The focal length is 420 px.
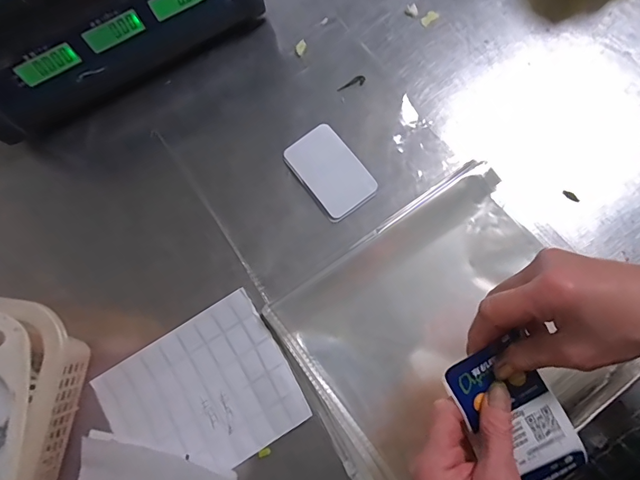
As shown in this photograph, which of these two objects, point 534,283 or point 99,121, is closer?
point 534,283

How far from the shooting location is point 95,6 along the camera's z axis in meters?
0.425

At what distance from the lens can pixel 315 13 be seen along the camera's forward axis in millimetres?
503

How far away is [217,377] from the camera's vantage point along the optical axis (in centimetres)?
41.5

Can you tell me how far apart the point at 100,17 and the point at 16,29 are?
7.0 centimetres

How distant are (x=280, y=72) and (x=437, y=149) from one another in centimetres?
20.2

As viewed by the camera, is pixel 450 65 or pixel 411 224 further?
pixel 450 65

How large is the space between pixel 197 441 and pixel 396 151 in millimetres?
345

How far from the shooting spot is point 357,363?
15.51 inches

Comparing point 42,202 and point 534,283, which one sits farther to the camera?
point 42,202

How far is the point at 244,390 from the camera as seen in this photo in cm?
40.7

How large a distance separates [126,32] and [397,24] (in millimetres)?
291

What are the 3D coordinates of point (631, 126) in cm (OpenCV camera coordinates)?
(33.5, -12.2, 42.3)

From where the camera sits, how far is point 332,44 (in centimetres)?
48.9

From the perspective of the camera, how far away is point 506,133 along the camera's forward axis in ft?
1.446

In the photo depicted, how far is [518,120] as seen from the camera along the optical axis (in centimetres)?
44.6

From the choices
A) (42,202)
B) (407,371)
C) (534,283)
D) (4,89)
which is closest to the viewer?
(534,283)

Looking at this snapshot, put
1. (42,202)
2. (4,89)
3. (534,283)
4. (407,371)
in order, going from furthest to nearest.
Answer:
(42,202) → (4,89) → (407,371) → (534,283)

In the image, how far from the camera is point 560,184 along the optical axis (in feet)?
1.362

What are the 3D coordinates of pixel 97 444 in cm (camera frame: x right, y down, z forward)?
(-18.9, 17.6, 38.3)

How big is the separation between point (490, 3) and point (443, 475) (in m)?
0.490

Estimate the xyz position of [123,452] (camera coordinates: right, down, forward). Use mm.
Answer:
(-167, 183, 380)

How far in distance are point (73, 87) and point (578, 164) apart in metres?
0.534
